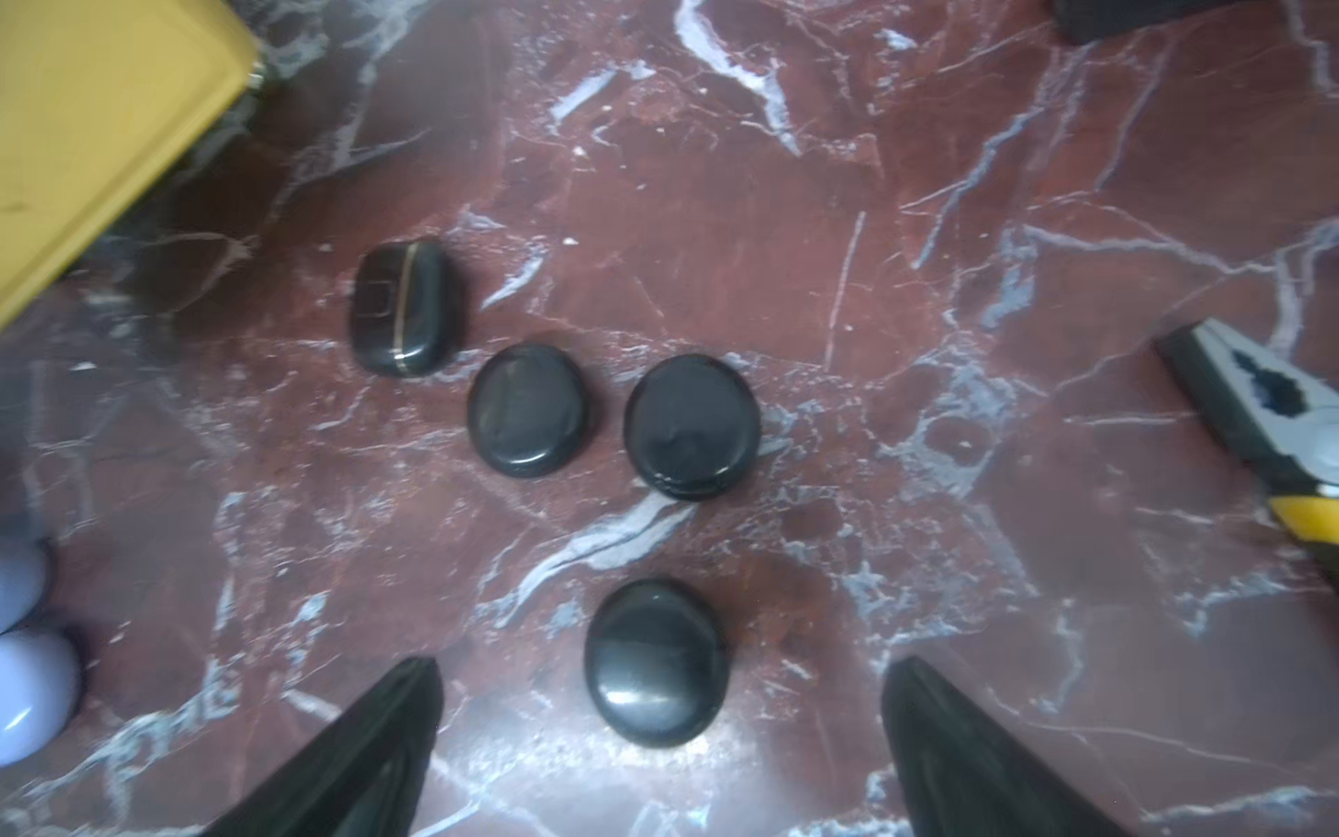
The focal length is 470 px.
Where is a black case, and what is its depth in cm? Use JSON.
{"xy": [406, 312], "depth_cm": 18.5}
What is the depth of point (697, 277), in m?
0.191
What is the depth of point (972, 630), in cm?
15.4
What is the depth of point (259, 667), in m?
0.198
